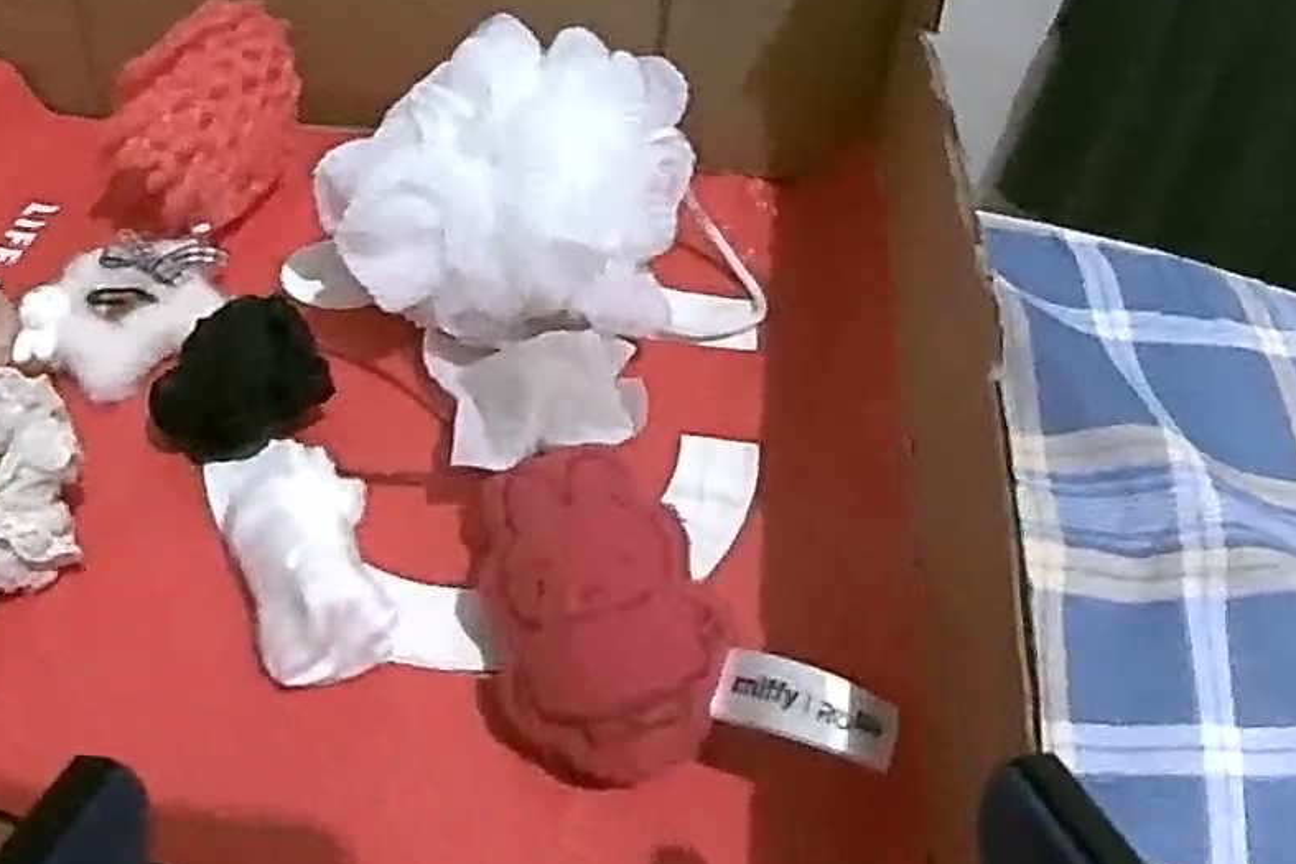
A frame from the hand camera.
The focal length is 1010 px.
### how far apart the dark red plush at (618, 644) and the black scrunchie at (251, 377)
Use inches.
4.1 inches.

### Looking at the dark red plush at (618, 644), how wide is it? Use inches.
1.6 inches.

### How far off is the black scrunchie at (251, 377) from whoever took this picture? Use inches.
8.5 inches.

